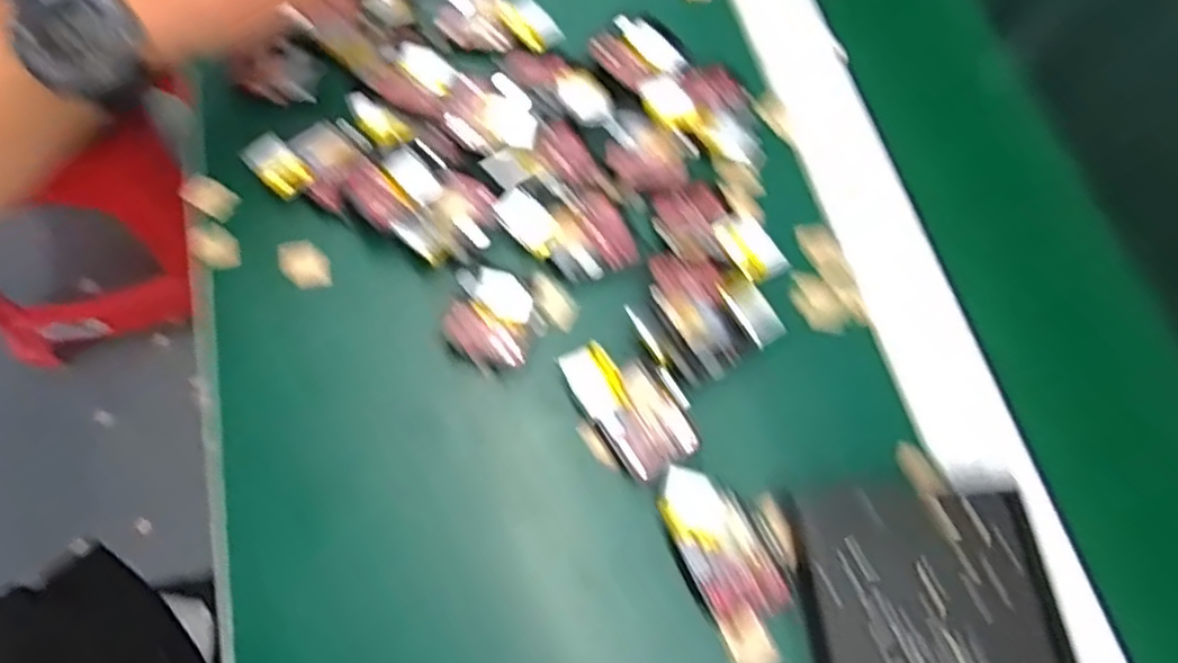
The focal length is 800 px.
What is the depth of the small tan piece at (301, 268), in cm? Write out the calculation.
Edge pixels: (278, 264), (330, 264)
True size ~ 2.4 cm
Apparent size = 330 - 278 = 52 px
Distance from the camera = focal length * true size / apparent size = 800 * 2.4 / 52 = 36.9 cm
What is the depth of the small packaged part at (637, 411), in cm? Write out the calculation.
Edge pixels: (594, 341), (652, 482)
True size ~ 6.4 cm
Apparent size = sqrt((652 - 594)**2 + (482 - 341)**2) = 152 px
Distance from the camera = focal length * true size / apparent size = 800 * 6.4 / 152 = 33.7 cm
